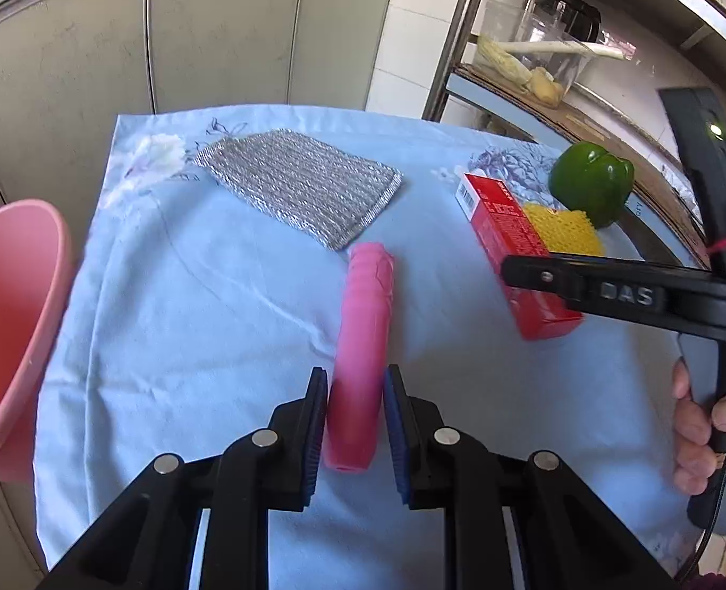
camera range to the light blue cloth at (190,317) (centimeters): 14.7
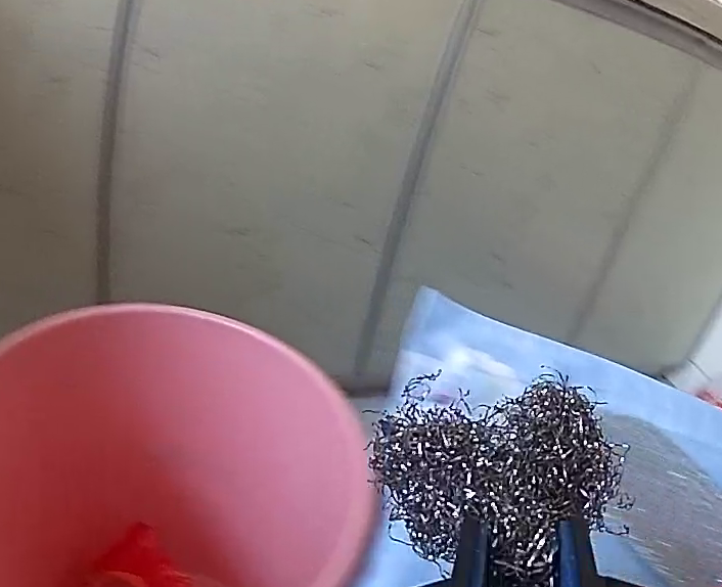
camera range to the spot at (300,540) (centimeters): 34.9
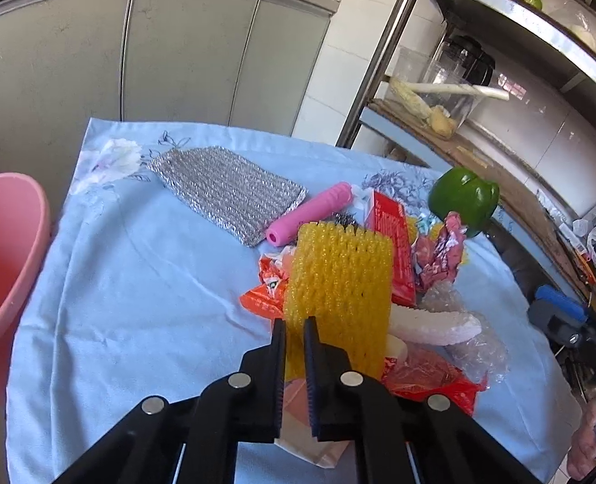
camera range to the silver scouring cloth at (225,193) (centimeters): 23.8
